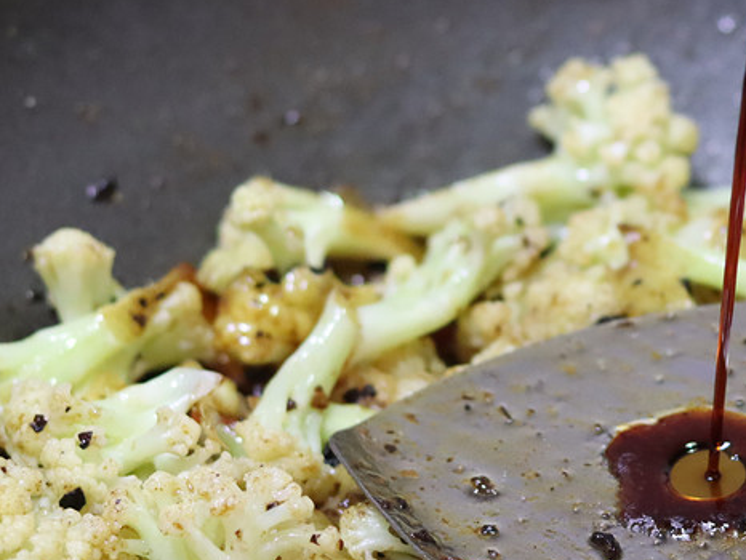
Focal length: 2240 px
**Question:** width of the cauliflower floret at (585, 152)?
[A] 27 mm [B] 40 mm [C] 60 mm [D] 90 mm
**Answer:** [A]

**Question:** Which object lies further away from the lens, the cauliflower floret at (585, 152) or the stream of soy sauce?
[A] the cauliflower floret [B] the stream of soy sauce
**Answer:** [A]

